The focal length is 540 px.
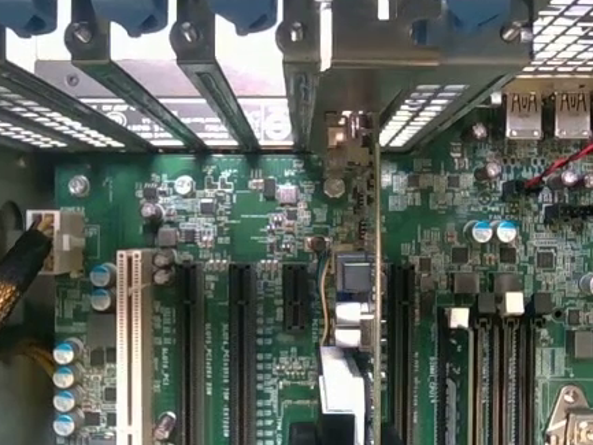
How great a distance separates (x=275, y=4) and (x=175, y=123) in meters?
0.080

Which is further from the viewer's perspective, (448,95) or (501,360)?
(501,360)

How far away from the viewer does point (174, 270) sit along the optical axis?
20.9 cm

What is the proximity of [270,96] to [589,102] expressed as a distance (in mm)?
117

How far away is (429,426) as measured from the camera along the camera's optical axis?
0.208 m

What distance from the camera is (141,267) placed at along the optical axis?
0.657 feet

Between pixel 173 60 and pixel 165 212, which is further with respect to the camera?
pixel 165 212

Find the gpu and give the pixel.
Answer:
(344, 300)

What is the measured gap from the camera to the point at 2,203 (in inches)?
7.52

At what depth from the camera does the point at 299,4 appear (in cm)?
10.2

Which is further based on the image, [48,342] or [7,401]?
[48,342]

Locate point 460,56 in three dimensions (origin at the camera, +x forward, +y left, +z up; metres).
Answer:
(0.103, -0.031, 0.032)

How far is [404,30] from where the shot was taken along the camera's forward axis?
0.333 feet

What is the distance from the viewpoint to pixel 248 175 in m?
0.213

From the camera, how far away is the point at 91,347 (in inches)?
8.22

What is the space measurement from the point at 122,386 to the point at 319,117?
125 mm

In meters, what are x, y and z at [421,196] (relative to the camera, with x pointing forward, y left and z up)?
(0.211, -0.049, 0.010)

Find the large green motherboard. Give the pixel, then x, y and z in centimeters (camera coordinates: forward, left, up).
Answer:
(262, 197), at (21.2, 1.3, 1.0)

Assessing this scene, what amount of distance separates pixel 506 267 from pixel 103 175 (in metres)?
0.162
